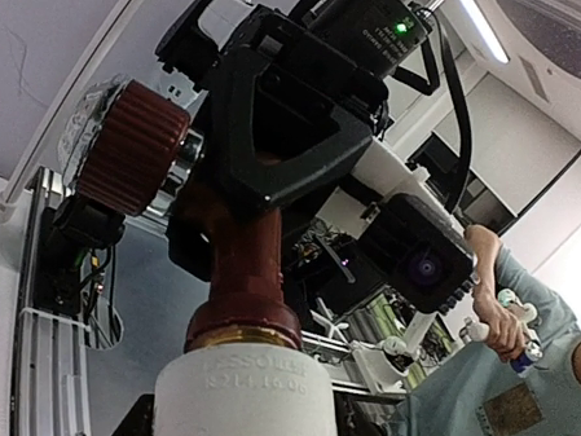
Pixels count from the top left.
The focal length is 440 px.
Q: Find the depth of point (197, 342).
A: About 0.093 meters.
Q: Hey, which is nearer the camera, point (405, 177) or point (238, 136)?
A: Point (238, 136).
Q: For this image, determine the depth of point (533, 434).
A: About 0.787 meters.
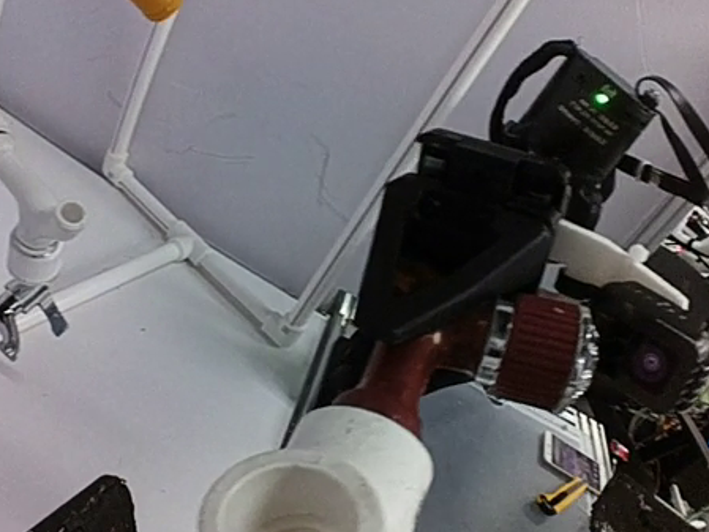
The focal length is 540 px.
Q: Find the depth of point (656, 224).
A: About 0.659 meters.
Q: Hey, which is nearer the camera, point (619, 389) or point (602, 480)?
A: Point (619, 389).
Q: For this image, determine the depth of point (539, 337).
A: About 0.158 meters.
